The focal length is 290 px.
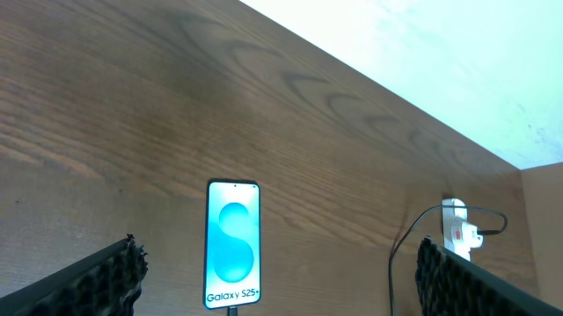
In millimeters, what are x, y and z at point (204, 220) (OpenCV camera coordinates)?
(-103, 81, 370)

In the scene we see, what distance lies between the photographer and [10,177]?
282 mm

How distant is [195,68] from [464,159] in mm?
712

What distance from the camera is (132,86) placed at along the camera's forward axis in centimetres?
36.3

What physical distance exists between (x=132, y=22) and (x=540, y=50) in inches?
26.12

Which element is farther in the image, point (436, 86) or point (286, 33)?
point (436, 86)

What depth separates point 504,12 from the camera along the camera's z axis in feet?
1.443

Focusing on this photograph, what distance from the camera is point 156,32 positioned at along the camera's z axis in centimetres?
39.6

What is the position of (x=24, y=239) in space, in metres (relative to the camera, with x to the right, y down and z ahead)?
(-0.254, 0.079, 0.276)

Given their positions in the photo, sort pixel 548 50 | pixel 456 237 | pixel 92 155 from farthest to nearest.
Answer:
pixel 456 237 → pixel 548 50 → pixel 92 155

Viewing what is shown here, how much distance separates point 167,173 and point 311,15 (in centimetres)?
35.7

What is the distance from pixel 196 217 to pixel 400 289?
397 millimetres

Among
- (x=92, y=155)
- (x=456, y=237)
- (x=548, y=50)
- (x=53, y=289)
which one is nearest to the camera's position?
(x=53, y=289)

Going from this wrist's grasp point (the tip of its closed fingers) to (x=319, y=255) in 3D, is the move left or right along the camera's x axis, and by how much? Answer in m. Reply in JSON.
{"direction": "right", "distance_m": 0.057}

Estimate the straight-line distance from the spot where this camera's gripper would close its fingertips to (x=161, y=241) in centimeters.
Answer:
29.0

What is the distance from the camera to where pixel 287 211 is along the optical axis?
1.430 ft

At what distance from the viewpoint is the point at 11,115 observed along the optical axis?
29.4cm

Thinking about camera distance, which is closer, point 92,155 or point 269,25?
point 92,155

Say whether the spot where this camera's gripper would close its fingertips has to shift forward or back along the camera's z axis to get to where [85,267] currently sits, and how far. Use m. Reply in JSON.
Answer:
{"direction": "back", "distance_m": 0.023}

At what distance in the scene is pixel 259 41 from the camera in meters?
0.487

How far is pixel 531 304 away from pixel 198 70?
427mm

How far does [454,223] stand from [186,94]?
1.930ft

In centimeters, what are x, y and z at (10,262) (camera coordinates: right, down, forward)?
(-25.9, 9.8, 26.8)

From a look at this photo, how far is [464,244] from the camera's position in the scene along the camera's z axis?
57.6 centimetres

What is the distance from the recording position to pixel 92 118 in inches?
13.04

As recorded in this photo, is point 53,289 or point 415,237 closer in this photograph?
point 53,289

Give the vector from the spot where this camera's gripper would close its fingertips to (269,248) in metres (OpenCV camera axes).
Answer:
(-0.019, 0.096, 0.312)
